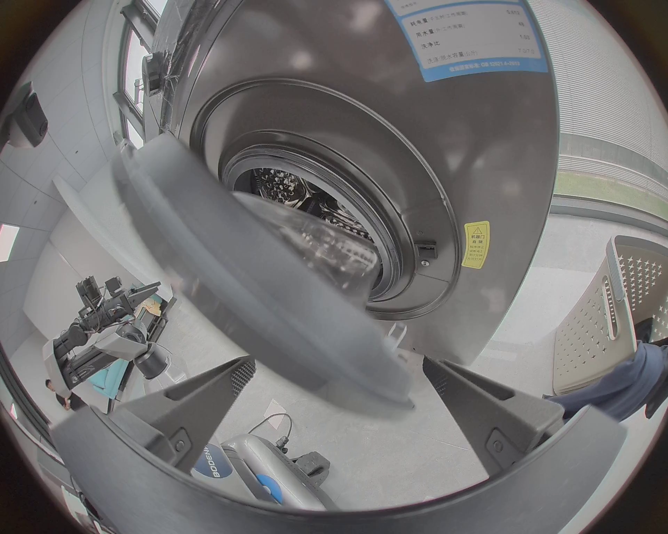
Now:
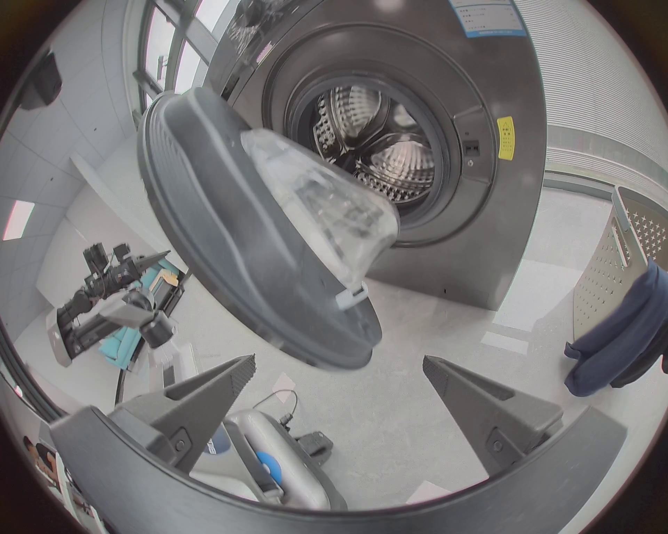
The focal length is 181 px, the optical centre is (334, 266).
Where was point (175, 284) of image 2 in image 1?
[158, 313]
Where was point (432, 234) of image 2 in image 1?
[392, 311]
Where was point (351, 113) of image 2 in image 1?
hidden
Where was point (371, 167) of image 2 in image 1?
[337, 212]
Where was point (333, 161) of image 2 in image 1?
[296, 209]
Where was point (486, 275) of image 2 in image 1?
[453, 345]
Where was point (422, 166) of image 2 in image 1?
hidden
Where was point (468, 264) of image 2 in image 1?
[432, 336]
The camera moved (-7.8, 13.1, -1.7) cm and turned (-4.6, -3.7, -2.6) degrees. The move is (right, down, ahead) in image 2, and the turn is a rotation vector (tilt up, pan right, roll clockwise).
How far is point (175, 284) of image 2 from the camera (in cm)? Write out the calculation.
Same point in image 1: (158, 313)
Lens distortion: too large to triangulate
Depth ≈ 186.7 cm
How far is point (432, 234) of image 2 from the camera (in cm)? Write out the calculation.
Same point in image 1: (392, 311)
Lens distortion: too large to triangulate
Depth ≈ 34.7 cm
